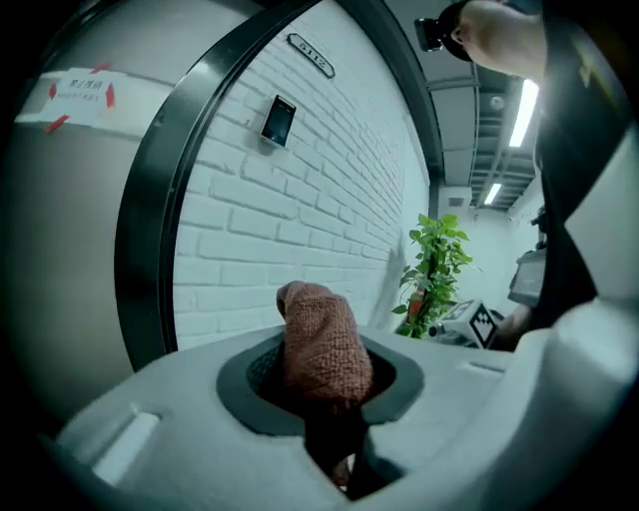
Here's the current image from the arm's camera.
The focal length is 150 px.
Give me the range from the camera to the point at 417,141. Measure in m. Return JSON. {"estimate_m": 1.446}
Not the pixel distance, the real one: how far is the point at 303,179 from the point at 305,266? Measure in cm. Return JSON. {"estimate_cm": 27.7}
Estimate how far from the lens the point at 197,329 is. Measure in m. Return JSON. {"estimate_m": 0.266}
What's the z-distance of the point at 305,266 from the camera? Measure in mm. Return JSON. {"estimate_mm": 488}
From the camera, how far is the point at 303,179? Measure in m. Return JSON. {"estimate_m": 0.427}
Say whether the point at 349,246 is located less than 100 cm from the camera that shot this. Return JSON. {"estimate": true}
